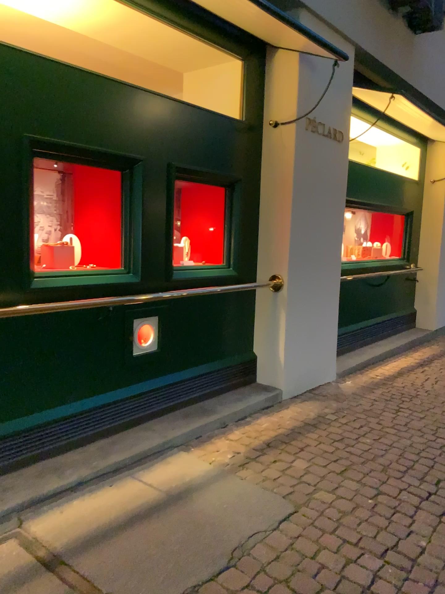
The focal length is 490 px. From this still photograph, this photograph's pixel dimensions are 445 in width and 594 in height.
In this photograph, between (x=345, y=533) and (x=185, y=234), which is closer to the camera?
(x=345, y=533)

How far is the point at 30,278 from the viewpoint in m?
2.58

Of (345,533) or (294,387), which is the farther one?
(294,387)

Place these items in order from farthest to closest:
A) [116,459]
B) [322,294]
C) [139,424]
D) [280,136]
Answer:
1. [322,294]
2. [280,136]
3. [139,424]
4. [116,459]

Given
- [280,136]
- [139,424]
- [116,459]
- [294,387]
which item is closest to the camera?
[116,459]

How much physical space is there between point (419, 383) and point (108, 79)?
154 inches

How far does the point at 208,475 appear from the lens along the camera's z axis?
2.71 m

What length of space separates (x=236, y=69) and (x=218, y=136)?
2.31 feet

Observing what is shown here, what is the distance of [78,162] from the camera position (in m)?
2.75

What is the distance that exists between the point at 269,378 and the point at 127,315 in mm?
1588

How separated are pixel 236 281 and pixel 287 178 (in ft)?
3.02

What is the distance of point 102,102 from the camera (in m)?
2.80

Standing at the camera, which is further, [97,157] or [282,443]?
[282,443]

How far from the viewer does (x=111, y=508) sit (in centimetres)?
234

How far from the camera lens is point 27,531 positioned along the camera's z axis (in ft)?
6.96

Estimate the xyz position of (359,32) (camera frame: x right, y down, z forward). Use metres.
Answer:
(1.31, -2.45, 4.63)

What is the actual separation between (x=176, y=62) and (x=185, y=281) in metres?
1.78

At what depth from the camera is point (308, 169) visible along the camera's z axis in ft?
13.8

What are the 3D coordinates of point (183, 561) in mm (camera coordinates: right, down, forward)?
(-158, 1112, 1999)

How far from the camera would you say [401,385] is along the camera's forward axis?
4711mm

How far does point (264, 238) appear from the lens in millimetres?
4156

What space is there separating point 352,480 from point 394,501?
10.0 inches

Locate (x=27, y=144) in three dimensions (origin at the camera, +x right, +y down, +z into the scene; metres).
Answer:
(-0.98, -0.74, 2.47)
